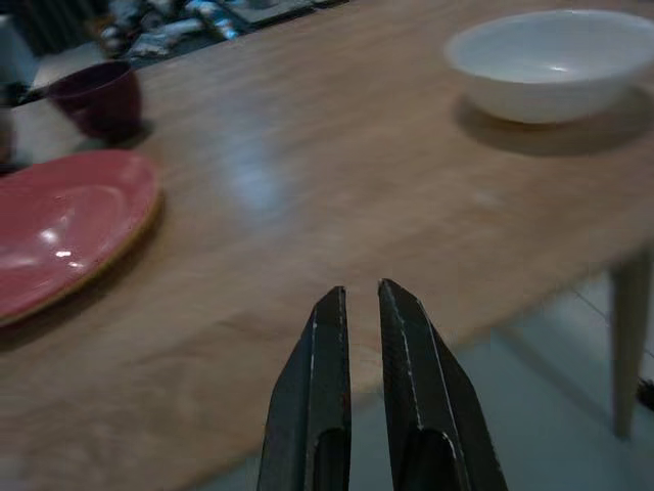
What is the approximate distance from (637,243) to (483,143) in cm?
13.1

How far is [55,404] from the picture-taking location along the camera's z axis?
0.719ft

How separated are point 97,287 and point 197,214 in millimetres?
88

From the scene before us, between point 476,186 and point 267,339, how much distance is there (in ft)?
0.56

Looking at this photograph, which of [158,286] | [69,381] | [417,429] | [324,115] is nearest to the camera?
[417,429]

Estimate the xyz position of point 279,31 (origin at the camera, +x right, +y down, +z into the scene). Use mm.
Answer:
(-98, -393, 767)

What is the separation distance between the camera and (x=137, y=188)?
0.34 meters

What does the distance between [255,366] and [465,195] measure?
0.559ft

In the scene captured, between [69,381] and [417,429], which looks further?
[69,381]

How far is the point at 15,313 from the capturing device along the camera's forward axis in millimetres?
256

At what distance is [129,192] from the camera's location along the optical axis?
0.34 m

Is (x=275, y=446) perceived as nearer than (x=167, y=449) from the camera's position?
Yes

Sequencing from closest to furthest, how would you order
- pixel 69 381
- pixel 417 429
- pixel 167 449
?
1. pixel 417 429
2. pixel 167 449
3. pixel 69 381

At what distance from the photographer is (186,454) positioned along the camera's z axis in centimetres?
18.6

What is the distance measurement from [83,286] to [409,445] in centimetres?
27.7

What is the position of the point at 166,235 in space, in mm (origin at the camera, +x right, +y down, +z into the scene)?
(-125, -6, 311)

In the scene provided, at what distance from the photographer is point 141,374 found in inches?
8.76

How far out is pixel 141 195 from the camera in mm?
334

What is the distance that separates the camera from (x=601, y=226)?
23.2 cm

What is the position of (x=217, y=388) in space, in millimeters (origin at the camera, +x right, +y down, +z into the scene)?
(-58, 72, 208)

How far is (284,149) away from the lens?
14.89 inches

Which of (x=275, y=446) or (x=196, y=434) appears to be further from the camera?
(x=196, y=434)

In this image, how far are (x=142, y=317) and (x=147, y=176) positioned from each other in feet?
0.49
